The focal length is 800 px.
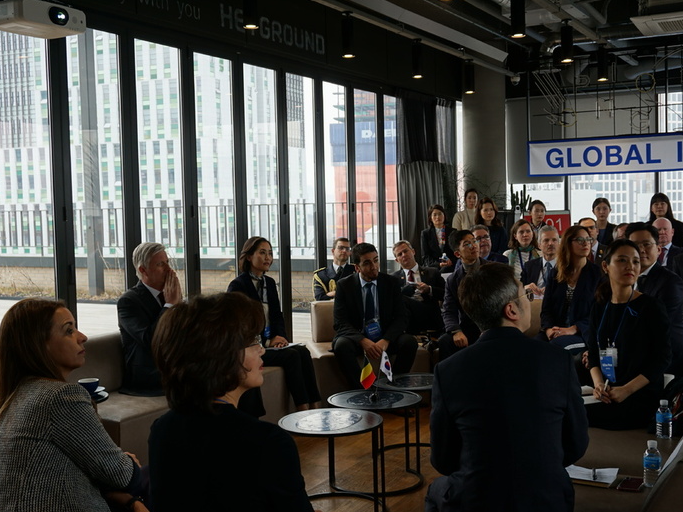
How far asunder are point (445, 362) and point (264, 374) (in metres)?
3.23

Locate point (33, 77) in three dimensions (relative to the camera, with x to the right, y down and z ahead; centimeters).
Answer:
(-218, -126, 580)

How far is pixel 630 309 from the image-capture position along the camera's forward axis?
13.3ft

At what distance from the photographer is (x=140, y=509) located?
2525mm

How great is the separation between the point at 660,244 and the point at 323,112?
4.09 m

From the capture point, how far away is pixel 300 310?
8848 millimetres

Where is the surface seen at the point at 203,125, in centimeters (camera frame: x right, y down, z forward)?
(-126, -119, 743)

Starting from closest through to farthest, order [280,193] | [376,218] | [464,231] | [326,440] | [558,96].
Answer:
1. [326,440]
2. [464,231]
3. [280,193]
4. [376,218]
5. [558,96]

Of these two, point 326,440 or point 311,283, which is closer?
point 326,440

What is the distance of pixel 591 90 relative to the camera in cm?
1255

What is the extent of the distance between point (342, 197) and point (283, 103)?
1.61m

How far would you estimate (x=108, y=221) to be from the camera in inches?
254

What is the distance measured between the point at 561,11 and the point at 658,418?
18.6 feet

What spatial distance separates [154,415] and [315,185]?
4792 millimetres

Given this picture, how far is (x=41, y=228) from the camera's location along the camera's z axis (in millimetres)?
5891

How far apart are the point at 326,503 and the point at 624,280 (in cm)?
197

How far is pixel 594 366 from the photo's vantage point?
4.30m

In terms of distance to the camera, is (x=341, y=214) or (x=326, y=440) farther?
(x=341, y=214)

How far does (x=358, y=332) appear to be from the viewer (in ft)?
20.3

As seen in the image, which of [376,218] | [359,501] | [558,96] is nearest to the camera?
[359,501]

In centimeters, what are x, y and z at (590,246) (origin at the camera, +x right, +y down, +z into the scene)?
(183, -7, 585)

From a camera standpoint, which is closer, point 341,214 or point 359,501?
point 359,501

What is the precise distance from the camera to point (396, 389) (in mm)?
4688
